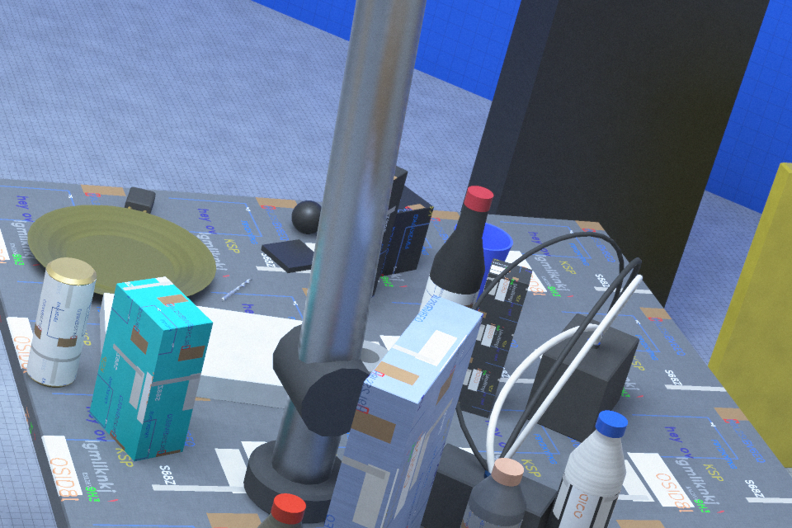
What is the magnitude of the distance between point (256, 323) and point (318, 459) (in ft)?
1.06

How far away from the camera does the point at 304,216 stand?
9.111ft

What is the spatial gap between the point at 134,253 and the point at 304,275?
21.2 centimetres

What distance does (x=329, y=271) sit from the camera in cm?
212.6

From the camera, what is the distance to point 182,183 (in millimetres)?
4359

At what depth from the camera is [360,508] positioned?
1989 mm

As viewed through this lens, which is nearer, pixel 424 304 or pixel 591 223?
pixel 424 304

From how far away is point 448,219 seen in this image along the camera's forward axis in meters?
2.94

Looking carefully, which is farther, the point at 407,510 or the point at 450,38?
the point at 450,38

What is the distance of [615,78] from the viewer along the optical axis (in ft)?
12.26

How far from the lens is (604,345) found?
100.10 inches

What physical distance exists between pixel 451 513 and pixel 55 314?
0.46 meters

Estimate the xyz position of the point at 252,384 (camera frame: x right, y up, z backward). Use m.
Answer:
(-0.156, -0.130, -2.402)

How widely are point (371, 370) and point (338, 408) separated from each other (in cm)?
32.2

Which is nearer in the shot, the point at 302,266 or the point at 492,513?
the point at 492,513

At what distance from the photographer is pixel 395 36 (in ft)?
6.57

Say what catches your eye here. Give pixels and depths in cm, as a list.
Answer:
- plate (123, 247): 264.9 cm
- can (61, 322): 230.6 cm

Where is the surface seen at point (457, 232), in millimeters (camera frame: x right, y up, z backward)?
(69, 36, -2497)
